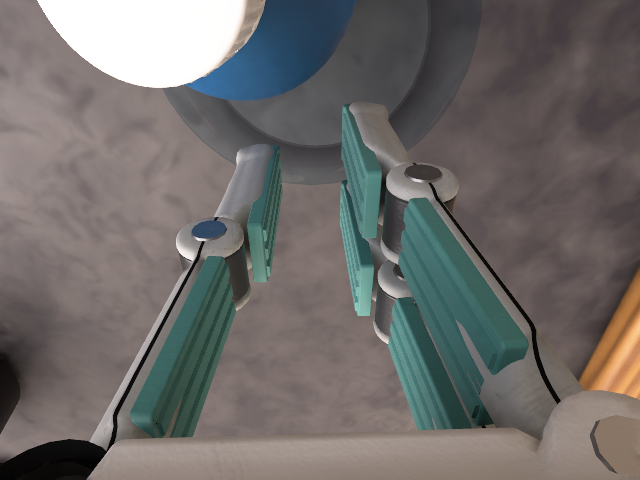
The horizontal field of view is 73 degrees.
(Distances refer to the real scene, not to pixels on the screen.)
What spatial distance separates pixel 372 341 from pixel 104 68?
411mm

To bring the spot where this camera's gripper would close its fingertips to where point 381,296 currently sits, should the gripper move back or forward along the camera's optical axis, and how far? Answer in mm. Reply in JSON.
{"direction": "back", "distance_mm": 25}

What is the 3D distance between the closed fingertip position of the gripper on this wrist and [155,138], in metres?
0.226

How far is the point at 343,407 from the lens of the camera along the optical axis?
506 millimetres

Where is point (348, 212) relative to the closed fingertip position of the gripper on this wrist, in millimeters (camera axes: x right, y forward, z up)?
(11, 1, -5)

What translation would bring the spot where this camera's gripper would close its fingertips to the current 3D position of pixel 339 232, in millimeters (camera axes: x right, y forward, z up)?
(19, 235, -7)

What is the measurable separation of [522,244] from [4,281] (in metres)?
0.462

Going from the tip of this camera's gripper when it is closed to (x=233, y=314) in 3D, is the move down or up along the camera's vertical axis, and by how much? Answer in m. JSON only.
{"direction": "down", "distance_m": 0.030}

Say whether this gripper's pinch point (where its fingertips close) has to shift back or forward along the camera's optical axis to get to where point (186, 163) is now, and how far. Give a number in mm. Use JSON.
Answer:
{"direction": "forward", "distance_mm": 195}

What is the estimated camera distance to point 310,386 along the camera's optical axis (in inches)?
18.97

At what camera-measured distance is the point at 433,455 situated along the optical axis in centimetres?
4.3

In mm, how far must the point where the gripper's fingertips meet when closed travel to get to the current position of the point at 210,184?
224

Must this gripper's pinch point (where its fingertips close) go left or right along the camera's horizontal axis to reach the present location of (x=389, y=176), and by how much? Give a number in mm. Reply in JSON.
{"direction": "right", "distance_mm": 17}

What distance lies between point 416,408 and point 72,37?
0.089 m

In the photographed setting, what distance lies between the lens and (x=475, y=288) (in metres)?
0.062

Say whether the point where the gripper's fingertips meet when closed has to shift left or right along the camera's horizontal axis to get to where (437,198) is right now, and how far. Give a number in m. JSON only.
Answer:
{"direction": "right", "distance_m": 0.025}

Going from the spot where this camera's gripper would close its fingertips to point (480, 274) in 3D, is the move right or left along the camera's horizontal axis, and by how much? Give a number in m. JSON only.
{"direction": "right", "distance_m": 0.026}

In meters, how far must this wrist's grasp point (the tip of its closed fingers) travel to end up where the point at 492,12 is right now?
0.223

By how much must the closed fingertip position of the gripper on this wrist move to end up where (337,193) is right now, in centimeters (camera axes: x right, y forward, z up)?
(1.6, 21.3, 2.4)

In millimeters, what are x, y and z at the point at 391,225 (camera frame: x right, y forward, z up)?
(15, 92, 3)
